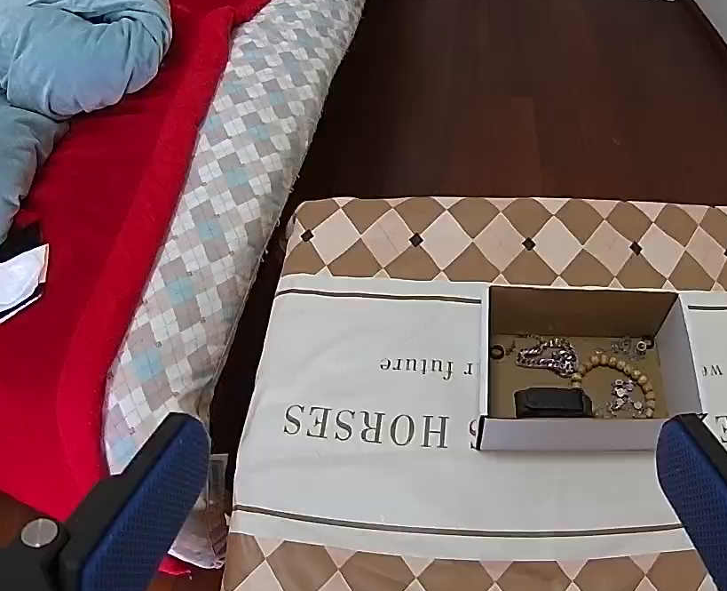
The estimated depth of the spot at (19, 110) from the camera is 64 centimetres.
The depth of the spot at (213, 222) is 61 centimetres.
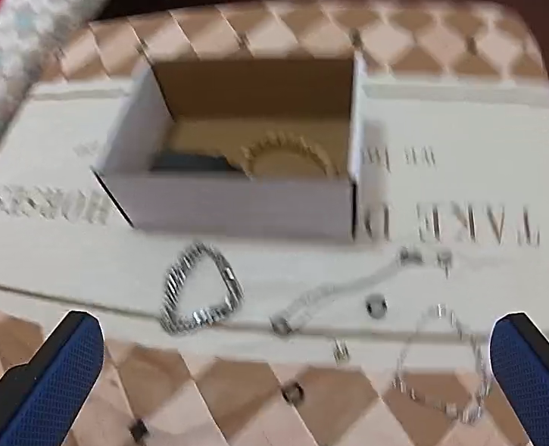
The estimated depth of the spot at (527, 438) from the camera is 24 centimetres.
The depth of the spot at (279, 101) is 39 centimetres.
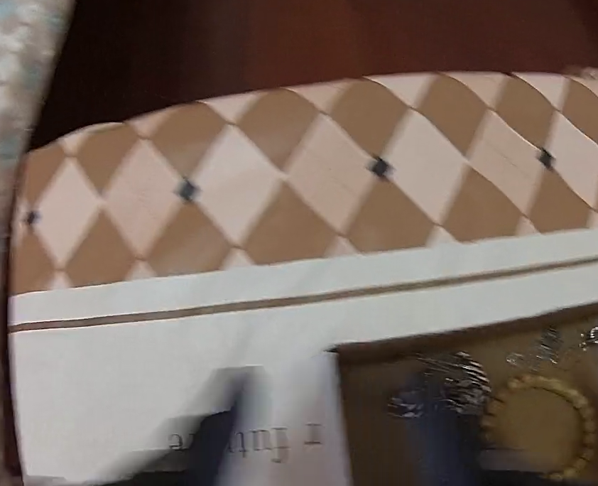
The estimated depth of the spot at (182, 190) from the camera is 27 centimetres.
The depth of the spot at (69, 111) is 84 centimetres.
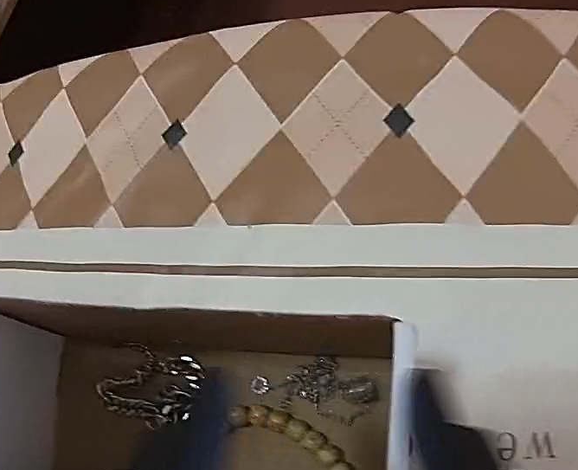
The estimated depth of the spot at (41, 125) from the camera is 32 centimetres.
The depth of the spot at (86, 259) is 27 centimetres.
